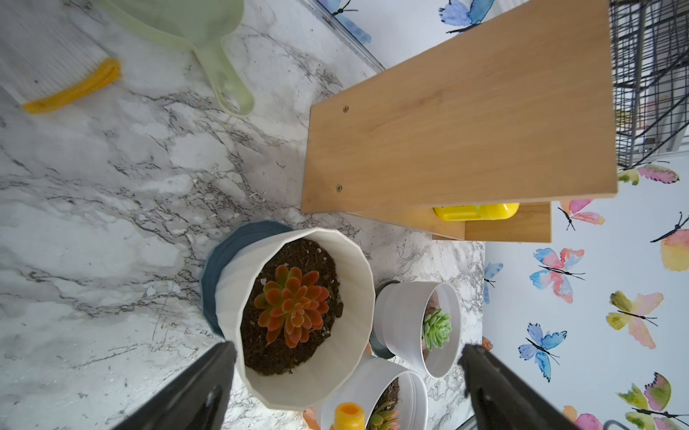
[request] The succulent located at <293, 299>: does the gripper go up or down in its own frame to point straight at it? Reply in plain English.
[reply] In the end effector's frame, the vertical direction toward the succulent located at <293, 299> is down.
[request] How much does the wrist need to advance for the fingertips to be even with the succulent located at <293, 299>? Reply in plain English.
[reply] The approach-axis offset between the TCP and the succulent located at <293, 299> is 95 millimeters.
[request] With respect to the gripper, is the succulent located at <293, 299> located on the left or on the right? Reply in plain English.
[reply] The succulent located at <293, 299> is positioned to the gripper's left.
